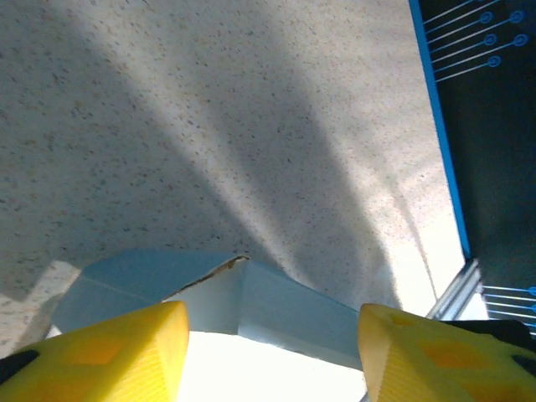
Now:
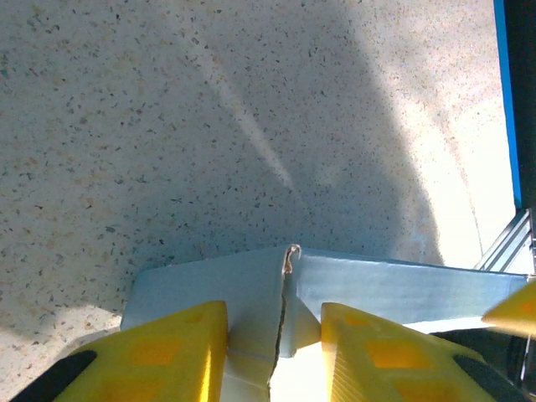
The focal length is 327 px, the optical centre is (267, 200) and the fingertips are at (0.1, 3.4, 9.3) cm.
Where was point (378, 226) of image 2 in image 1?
[339, 271]
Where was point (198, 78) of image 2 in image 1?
[191, 150]
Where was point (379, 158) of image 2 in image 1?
[338, 213]
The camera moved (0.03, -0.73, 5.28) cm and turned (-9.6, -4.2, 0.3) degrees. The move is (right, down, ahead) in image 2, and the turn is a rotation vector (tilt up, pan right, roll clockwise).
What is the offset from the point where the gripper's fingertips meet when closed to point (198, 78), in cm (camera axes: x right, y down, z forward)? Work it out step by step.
Same point in image 1: (191, 150)
Lens distortion: small
Corrected for the turn = (191, 150) rotated by (9.6, 4.2, -0.3) degrees = (213, 93)
Shift in x = 213 − 198 = 15 px
Pixels from centre = 213 − 267 = -54 px
Depth = (focal length × move right − pixels from centre × move ahead) / shift = (327 × 0.03 − (-54) × 5.28) / 15 = (9.81 − (-285.12)) / 15 = 294.93 / 15 = 19.7 cm
Right of the camera = (x − centre x) × depth / focal length = (198 − 267) × 19.7 / 327 = -4.2 cm
Down from the camera = (y − centre y) × depth / focal length = (78 − 200) × 19.7 / 327 = -7.3 cm
From the fingertips = (right, down, depth) − fingertips = (-4.2, -7.3, 19.7) − (0.1, 3.4, 9.3) = (-4.3, -10.7, 10.4) cm
Would the fingertips close on that exact spot? no
